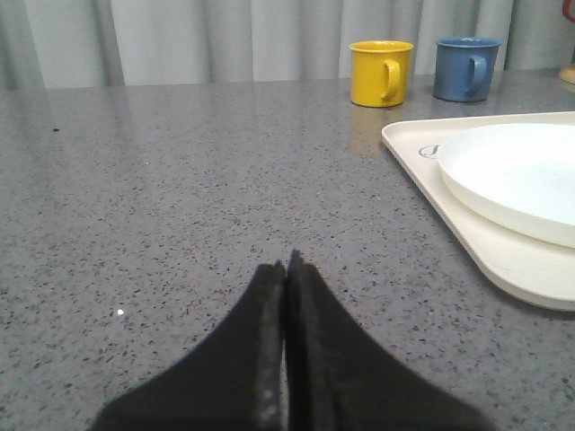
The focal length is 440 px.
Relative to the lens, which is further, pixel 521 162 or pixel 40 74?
pixel 40 74

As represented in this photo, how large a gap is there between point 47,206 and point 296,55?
467 mm

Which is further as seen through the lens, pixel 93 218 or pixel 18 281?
pixel 93 218

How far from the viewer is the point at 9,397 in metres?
0.180

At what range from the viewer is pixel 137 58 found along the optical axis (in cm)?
67.9

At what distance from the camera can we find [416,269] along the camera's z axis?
0.248 metres

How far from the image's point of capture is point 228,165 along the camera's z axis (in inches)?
15.49

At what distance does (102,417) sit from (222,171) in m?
0.334

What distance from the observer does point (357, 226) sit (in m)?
0.292

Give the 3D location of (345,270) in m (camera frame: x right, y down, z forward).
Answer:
(0.032, 0.043, 0.250)

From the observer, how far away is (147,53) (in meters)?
0.676

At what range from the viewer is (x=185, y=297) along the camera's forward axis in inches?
9.17

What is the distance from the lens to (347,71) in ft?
2.329

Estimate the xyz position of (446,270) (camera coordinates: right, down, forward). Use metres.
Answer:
(0.088, 0.042, 0.247)

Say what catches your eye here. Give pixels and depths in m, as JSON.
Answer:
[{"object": "tray", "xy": [466, 242], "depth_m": 0.250}]

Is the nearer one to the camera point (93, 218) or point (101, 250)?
point (101, 250)

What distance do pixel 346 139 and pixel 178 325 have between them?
0.283 m

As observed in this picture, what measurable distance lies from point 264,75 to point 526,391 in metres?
0.605
